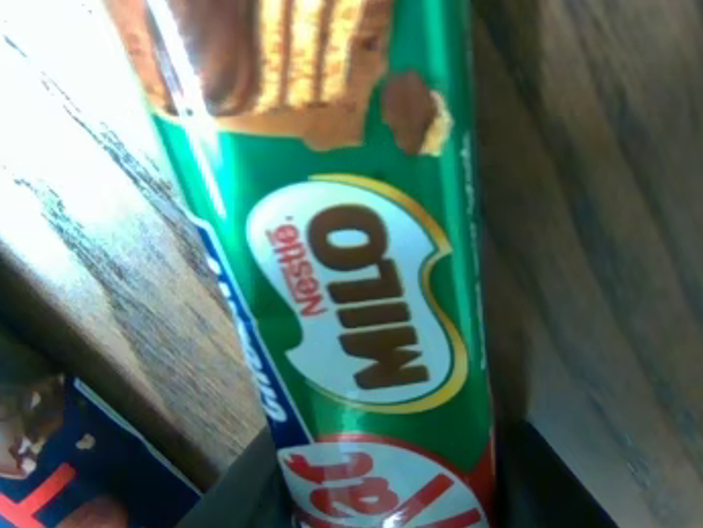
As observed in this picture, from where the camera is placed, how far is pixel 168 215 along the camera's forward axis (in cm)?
7.6

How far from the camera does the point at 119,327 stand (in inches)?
3.37

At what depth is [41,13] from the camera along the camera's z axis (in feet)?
0.21

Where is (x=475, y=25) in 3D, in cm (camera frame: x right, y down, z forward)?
(1.2, -2.4, 6.4)

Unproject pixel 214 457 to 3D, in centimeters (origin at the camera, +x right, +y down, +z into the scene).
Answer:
(-2.0, 2.8, 9.9)

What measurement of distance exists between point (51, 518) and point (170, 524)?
0.047ft

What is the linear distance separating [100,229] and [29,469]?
28 mm

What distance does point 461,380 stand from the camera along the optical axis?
2.51 inches

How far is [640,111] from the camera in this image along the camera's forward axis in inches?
2.68

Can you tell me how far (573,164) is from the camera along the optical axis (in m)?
0.07

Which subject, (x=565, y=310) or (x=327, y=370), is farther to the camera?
(x=565, y=310)

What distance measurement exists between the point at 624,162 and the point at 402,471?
4.1 centimetres

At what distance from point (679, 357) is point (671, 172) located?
0.094ft

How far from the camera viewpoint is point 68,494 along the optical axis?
81mm

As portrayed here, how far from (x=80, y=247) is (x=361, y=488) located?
0.04 meters

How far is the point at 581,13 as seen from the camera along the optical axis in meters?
0.06

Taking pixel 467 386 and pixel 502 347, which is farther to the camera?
pixel 502 347

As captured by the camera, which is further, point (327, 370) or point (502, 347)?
point (502, 347)

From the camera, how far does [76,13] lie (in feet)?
0.21

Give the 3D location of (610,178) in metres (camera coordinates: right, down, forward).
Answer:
(0.029, -0.010, 0.073)

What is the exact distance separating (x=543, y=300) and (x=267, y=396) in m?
0.04
